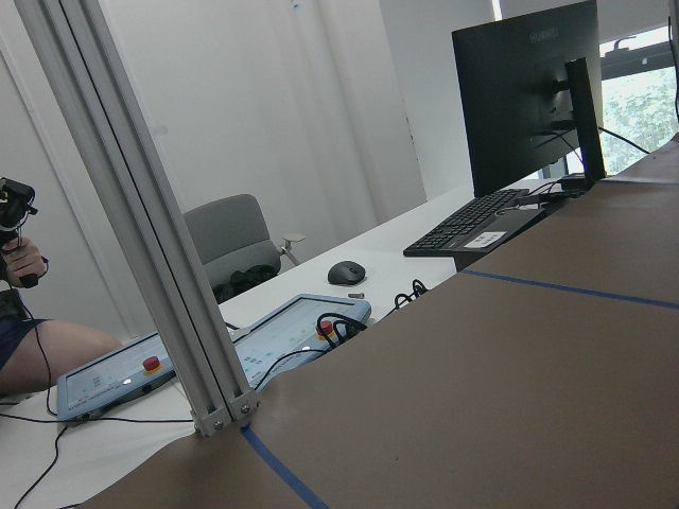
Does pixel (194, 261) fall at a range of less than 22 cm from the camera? No
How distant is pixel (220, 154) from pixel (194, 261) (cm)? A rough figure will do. Roughly 210 cm in a straight line.
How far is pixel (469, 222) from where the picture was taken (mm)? The camera is 1221 mm from pixel (469, 222).
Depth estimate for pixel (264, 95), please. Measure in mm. Depth: 2578 mm.
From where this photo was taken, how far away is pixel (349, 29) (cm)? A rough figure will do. It's roughly 228 cm from the lens.
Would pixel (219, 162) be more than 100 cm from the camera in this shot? Yes
